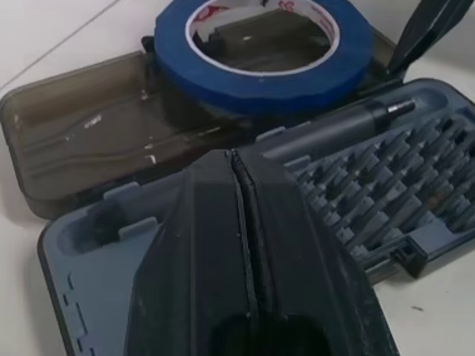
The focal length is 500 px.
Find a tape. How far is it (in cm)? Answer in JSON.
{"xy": [317, 84], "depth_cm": 22.1}
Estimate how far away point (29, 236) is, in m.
0.203
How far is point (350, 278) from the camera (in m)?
0.064
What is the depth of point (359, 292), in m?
0.063
